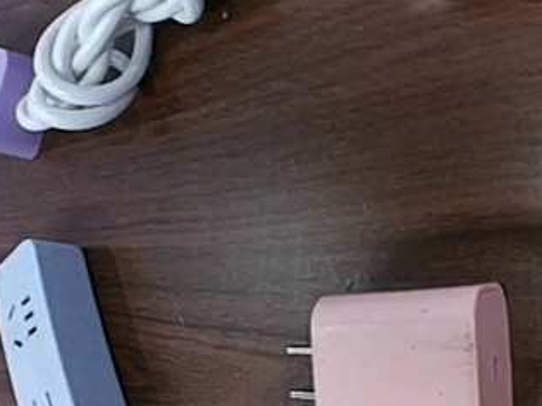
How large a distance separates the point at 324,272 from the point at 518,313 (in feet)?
0.19

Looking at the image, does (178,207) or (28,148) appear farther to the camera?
(28,148)

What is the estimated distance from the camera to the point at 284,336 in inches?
7.02

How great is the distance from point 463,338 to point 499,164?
5.0cm

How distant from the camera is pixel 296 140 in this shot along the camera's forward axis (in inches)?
7.18

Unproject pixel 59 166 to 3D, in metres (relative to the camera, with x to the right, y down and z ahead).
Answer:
(-0.100, -0.016, 0.265)

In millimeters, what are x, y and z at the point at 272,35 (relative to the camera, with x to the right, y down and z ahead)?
(0, -57, 193)

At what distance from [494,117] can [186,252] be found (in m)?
0.12

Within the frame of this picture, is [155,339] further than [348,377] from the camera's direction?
Yes

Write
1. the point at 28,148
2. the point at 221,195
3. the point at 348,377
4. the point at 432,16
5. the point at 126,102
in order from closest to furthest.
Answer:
the point at 348,377 < the point at 432,16 < the point at 221,195 < the point at 126,102 < the point at 28,148

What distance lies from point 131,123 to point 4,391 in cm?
16.9

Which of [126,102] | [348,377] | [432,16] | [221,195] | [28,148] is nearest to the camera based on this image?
[348,377]

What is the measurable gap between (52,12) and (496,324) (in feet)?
0.89

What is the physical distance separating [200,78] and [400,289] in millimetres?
108

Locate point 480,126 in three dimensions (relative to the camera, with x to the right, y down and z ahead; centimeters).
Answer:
(5.5, -2.0, 14.6)

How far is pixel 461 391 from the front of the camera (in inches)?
4.54

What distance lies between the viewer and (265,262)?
185 millimetres

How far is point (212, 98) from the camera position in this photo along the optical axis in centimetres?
20.7

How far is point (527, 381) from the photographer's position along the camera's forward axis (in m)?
0.13

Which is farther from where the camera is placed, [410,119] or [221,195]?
[221,195]

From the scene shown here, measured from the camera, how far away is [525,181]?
13.7cm

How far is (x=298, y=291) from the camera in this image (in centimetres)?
17.6

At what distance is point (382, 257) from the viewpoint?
16.0 cm
